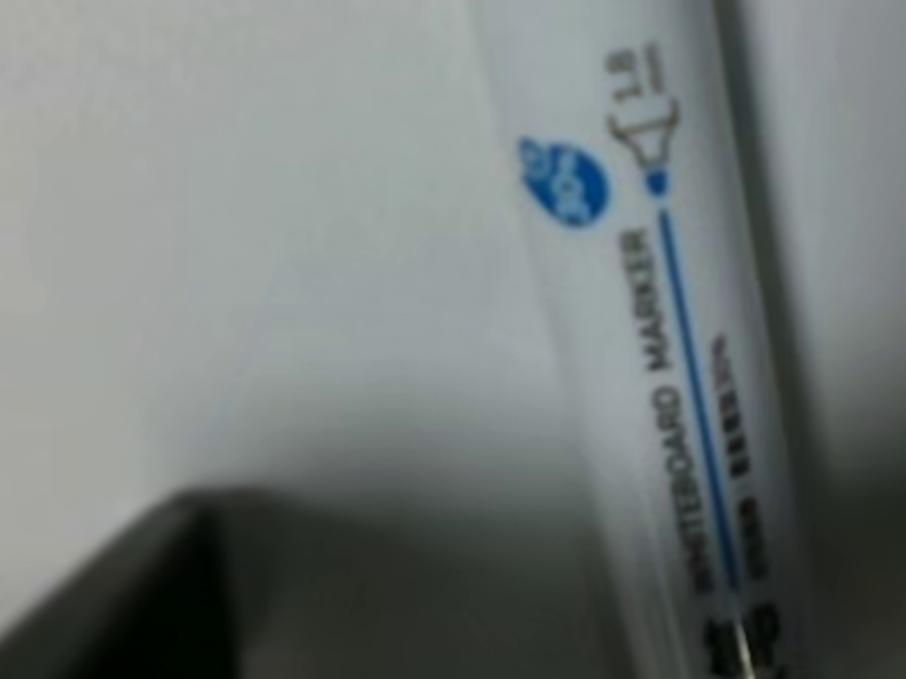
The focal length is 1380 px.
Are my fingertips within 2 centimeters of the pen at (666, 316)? No
